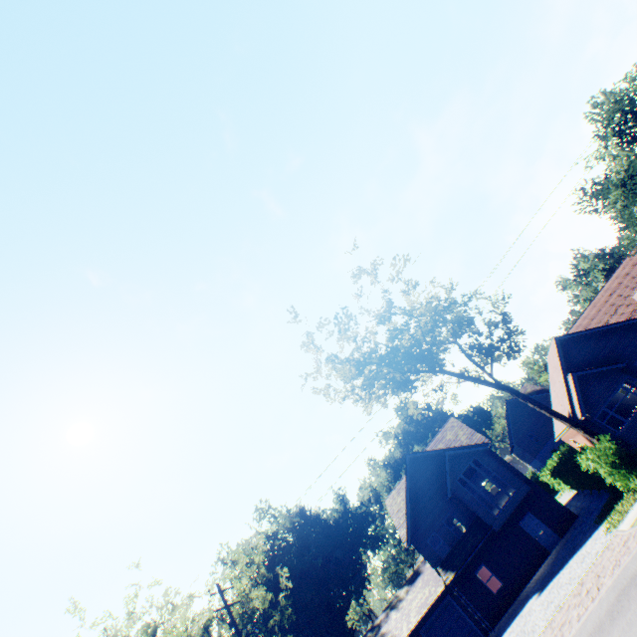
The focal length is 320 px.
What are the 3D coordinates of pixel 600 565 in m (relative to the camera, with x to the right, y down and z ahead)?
(12.00, 10.52, 13.55)

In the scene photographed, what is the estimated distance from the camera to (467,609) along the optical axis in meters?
23.1

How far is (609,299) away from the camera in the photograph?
30.2 metres

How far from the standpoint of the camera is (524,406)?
52.6 m

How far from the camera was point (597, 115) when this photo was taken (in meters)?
25.3

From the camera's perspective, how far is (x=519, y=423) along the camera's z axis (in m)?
52.0

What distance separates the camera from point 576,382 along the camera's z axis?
24.4 meters

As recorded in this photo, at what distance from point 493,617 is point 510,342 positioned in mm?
19335

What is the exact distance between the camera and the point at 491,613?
2244cm

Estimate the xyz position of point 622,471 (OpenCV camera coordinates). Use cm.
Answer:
(1479, 743, 1549)

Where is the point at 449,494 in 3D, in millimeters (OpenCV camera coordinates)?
(10318, 13849, 25109)

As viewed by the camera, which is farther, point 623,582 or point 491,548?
point 491,548

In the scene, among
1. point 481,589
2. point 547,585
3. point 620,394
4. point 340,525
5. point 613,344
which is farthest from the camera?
point 340,525

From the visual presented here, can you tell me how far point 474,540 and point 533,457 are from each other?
3386cm

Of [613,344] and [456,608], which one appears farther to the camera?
[613,344]

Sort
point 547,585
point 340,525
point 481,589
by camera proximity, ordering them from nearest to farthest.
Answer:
point 547,585, point 481,589, point 340,525

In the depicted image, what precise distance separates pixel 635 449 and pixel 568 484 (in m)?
9.13

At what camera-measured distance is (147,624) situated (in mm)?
21156

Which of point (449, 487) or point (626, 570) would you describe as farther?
point (449, 487)

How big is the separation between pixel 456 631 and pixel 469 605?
6.47 ft

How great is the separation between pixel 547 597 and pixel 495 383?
1123cm

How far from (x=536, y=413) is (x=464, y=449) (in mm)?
34949

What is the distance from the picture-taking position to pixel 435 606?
23938mm
